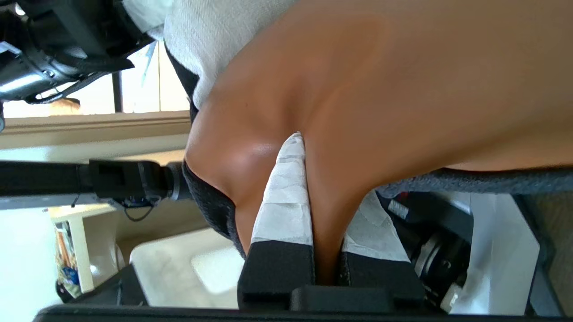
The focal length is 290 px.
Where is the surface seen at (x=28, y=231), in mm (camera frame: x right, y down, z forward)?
(-767, 207, 842)

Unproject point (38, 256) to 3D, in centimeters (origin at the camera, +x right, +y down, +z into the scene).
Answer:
(-76.1, 29.0, 86.8)

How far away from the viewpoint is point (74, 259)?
2.559 ft

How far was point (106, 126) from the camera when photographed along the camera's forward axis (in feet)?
4.005

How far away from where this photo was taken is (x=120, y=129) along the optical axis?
1.253m

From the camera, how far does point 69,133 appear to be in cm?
115.4

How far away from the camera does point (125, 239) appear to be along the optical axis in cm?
102.8

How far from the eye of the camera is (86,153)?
3.950 feet

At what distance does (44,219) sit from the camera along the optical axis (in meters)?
0.847

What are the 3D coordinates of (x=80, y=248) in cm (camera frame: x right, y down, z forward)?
(-55.8, 23.4, 76.6)

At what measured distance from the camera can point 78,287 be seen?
0.817 m

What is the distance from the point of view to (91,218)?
78.5 centimetres
